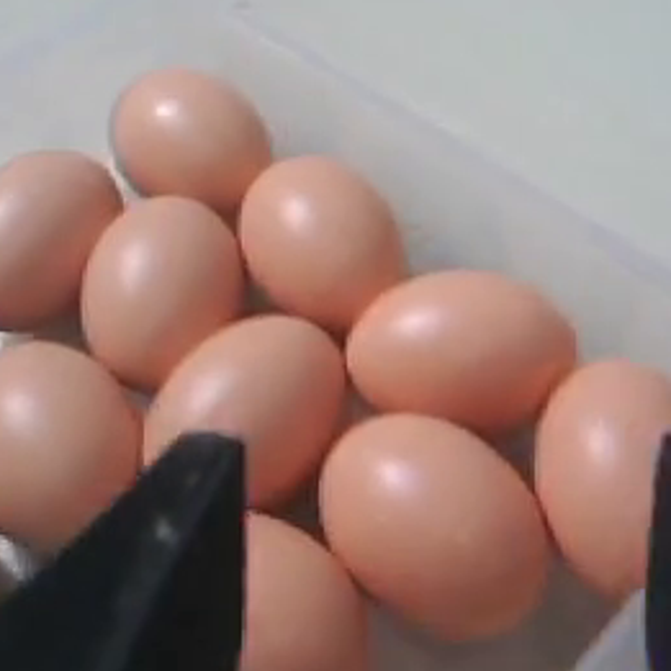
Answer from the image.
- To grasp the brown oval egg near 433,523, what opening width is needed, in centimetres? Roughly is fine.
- Around 6cm, I'd say.
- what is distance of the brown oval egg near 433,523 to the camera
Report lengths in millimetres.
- 278mm.
